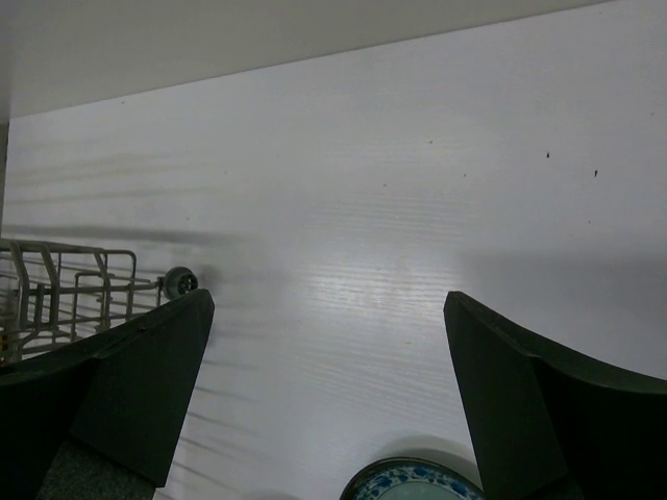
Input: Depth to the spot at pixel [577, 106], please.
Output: The depth is 27.1 cm.
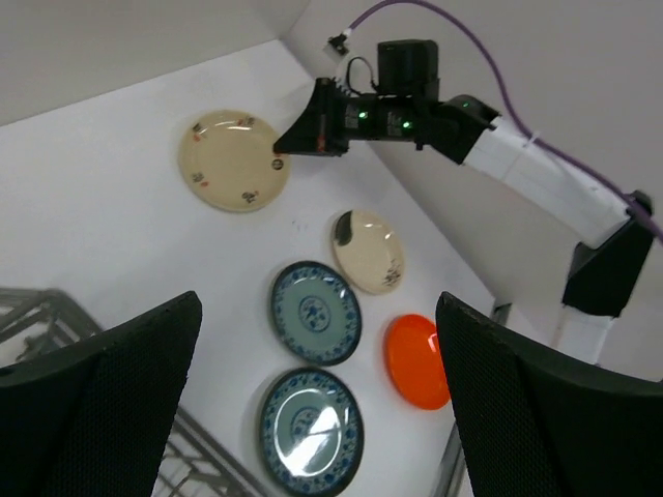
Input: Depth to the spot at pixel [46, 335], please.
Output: The depth is 35.3 cm.
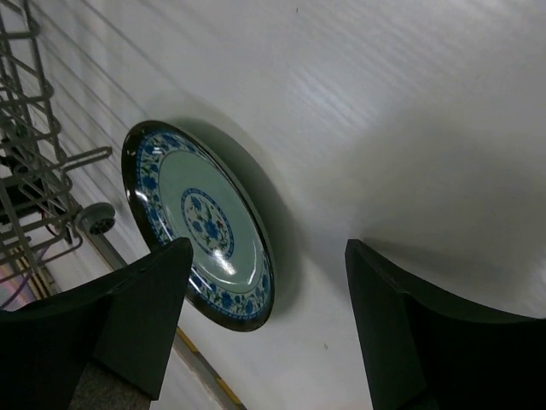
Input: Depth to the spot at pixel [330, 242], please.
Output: The depth is 16.0 cm.
